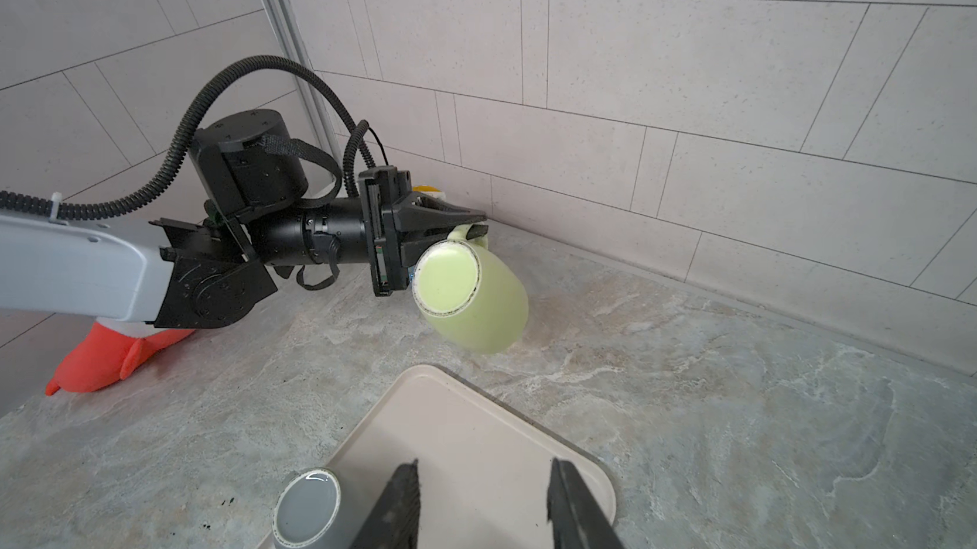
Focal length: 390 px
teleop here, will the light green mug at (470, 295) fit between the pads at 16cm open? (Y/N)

Y.

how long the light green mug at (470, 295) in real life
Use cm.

10.7cm.

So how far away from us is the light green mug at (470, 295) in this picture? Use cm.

29.3cm.

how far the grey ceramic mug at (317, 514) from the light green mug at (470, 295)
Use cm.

19.4cm.

